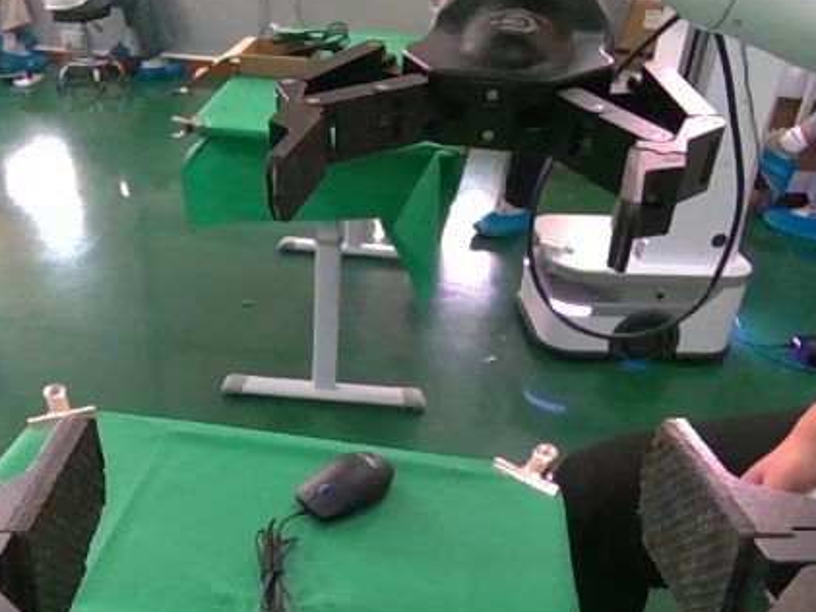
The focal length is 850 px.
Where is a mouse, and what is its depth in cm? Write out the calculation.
Location: (345, 489)
Opposite edges: (304, 506), (389, 464)
Apparent size = √((389 - 304)² + (506 - 464)²) = 95 px
Physical size ≈ 9.6 cm
Depth = focal length × physical size / apparent size = 850 × 9.6 / 95 = 85.9 cm
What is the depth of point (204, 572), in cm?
75.0
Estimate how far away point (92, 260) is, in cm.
287.1
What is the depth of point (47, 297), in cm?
264.9
